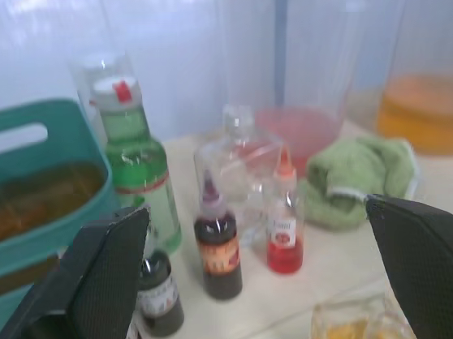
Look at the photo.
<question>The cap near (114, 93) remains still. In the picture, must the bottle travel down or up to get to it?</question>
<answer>Up.</answer>
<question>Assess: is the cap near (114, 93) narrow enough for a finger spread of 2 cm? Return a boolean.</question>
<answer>False</answer>
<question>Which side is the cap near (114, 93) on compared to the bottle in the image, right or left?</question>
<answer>Left.</answer>
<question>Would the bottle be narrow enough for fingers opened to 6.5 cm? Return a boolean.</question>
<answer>True</answer>
